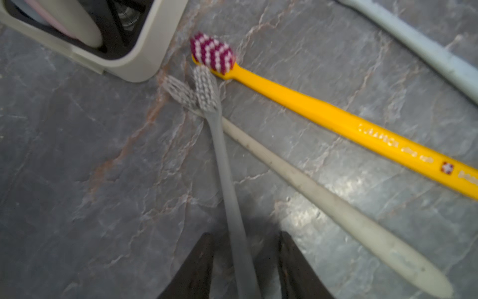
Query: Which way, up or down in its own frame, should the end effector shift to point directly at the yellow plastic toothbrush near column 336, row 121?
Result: up
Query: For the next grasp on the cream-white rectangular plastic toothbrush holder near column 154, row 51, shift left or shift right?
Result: left
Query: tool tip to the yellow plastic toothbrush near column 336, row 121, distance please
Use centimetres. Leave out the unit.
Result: 8.2
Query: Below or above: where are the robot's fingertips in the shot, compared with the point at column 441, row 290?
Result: above
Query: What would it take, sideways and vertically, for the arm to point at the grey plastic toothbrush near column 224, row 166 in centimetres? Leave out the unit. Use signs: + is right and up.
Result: -1.0, +3.5
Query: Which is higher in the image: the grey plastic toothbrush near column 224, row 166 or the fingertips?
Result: the grey plastic toothbrush near column 224, row 166
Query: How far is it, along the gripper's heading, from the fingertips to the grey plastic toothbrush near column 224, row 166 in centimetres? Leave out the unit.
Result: 2.0
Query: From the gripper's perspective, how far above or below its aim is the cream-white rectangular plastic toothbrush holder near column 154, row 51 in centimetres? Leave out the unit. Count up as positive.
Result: +9.0
